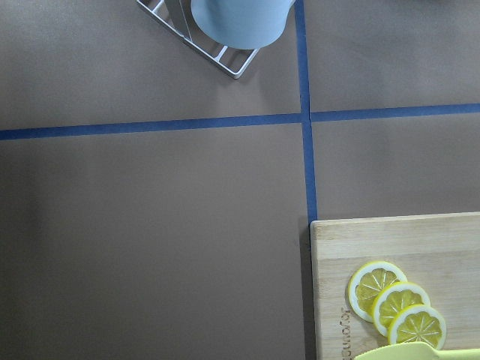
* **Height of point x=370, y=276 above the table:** 0.7 in
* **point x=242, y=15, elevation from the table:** 4.7 in
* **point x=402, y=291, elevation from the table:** 0.9 in
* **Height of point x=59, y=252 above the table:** 0.0 in
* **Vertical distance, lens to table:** 13.9 in
